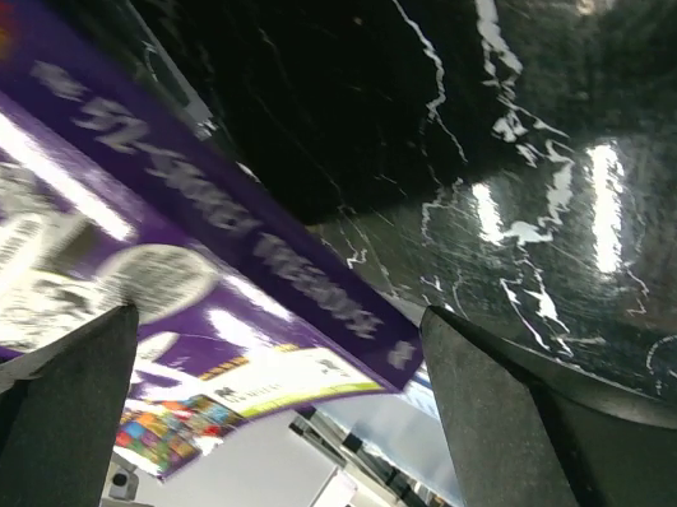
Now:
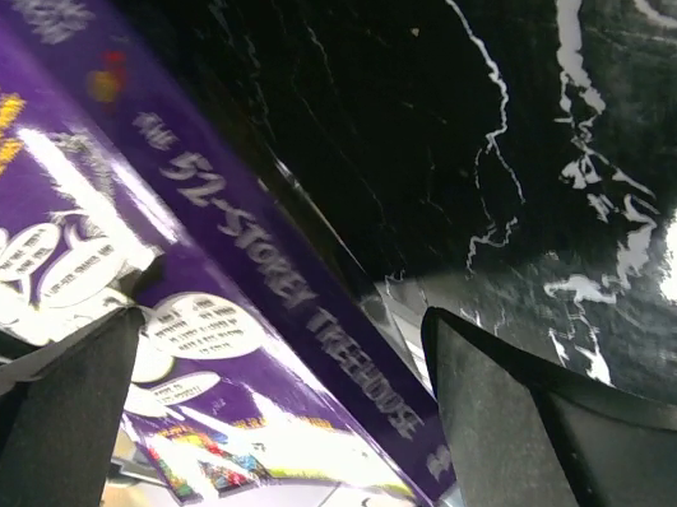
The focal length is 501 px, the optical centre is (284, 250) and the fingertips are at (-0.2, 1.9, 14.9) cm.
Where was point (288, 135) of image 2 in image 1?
[245, 133]
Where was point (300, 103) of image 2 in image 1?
[255, 101]
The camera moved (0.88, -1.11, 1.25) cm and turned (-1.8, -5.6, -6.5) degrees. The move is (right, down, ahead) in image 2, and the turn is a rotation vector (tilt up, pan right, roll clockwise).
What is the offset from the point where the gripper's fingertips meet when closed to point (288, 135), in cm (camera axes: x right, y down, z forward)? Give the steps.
Same point in image 1: (245, 133)
Lens distortion: small
With the camera's turn undone = (245, 133) rotated by (1.8, 5.6, 6.5) degrees = (308, 116)
Parallax in x = 308 - 288 = 20 px
Pixels from centre = 308 - 284 = 24 px
Depth = (focal length × move right - pixels from centre × move ahead) / parallax = (501 × 0.88 - 24 × 1.25) / 20 = (440.88 - 30) / 20 = 410.88 / 20 = 20.5 cm
Right of the camera = (x - centre x) × depth / focal length = (288 - 284) × 20.5 / 501 = 0.2 cm
Down from the camera = (y - centre y) × depth / focal length = (135 - 250) × 20.5 / 501 = -4.7 cm
Offset = (right, down, depth) - fingertips = (0.2, -4.7, 20.5) - (-0.2, 1.9, 14.9) = (0.4, -6.6, 5.6) cm
Would closing now pinch that exact spot? no
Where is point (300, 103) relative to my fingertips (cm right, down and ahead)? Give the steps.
Same point in image 1: (255, 101)
Lens distortion: small
With the camera's turn undone = (255, 101) rotated by (1.8, 5.6, 6.5) degrees = (322, 84)
Parallax in x = 322 - 300 = 22 px
Pixels from centre = 322 - 284 = 38 px
Depth = (focal length × move right - pixels from centre × move ahead) / parallax = (501 × 0.88 - 38 × 1.25) / 22 = (440.88 - 47.5) / 22 = 393.38 / 22 = 17.9 cm
Right of the camera = (x - centre x) × depth / focal length = (300 - 284) × 17.9 / 501 = 0.6 cm
Down from the camera = (y - centre y) × depth / focal length = (103 - 250) × 17.9 / 501 = -5.3 cm
Offset = (right, down, depth) - fingertips = (0.6, -5.3, 17.9) - (-0.2, 1.9, 14.9) = (0.8, -7.2, 3.0) cm
Would closing now pinch that exact spot? no
